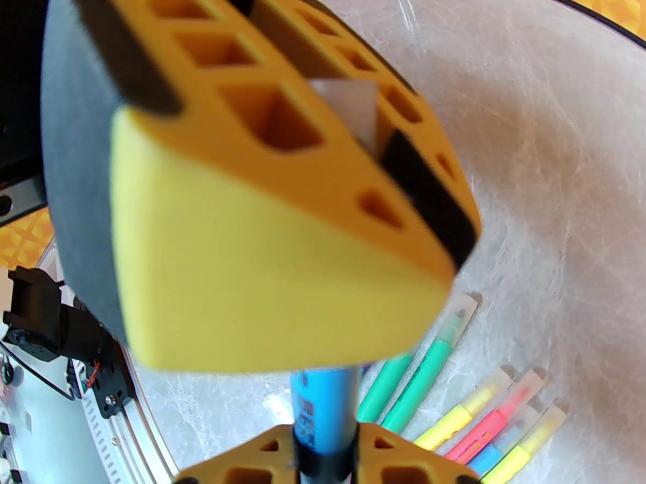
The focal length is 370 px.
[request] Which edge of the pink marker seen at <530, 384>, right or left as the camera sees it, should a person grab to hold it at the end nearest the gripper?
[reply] left
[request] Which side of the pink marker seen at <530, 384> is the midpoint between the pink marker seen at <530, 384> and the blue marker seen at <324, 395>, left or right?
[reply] left
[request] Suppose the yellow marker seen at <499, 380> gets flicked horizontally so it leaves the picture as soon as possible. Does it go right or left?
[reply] right
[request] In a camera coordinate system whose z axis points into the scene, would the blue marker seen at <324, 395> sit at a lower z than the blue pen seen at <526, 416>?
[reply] yes
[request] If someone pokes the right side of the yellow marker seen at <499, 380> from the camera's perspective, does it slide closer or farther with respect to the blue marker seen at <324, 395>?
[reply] closer
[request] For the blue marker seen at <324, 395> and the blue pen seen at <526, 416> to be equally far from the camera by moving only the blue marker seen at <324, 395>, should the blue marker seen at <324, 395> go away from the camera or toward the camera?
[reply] away from the camera
